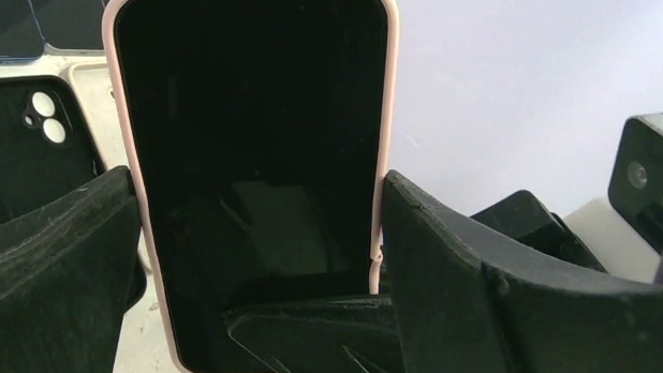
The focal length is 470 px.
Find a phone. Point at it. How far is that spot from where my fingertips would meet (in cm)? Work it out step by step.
Where the fingertips would meet: at (258, 177), depth ~ 14.9 cm
Phone: at (251, 108), depth ~ 12.3 cm
Forward = object depth - fingertip depth = 12.3 - 14.9 = -2.6 cm
Right of the fingertips ~ -0.1 cm
Down from the fingertips ~ -2.1 cm
Total distance = sqrt(forward**2 + right**2 + down**2) = sqrt((-2.6)**2 + (-0.1)**2 + (-2.1)**2) = 3.3 cm
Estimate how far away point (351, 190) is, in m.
0.14
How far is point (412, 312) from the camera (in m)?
0.11
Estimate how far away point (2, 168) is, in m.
0.24
